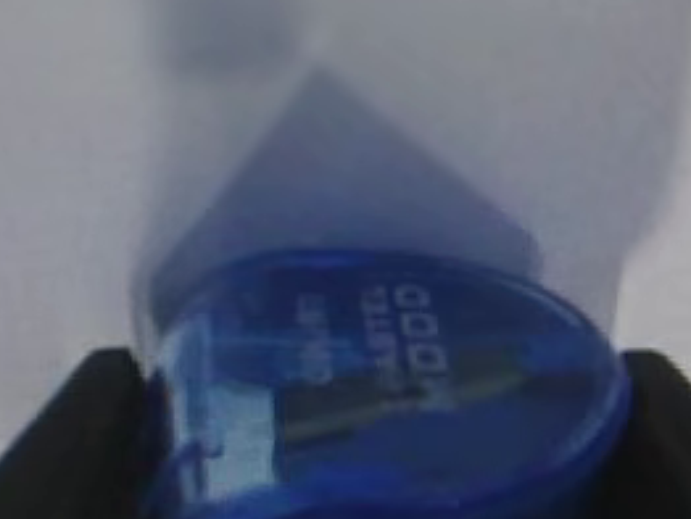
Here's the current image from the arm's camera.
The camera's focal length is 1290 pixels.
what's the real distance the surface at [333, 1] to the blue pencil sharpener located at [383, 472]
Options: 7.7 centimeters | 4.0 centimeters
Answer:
4.0 centimeters
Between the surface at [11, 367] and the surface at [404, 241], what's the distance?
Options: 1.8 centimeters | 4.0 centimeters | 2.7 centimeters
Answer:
4.0 centimeters
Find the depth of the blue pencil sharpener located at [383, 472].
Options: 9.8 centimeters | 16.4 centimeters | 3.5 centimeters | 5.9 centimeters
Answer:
9.8 centimeters
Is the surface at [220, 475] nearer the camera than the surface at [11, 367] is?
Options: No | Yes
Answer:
Yes
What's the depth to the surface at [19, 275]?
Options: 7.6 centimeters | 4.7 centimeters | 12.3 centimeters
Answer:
12.3 centimeters
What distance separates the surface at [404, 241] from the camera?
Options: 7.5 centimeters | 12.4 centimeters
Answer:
12.4 centimeters
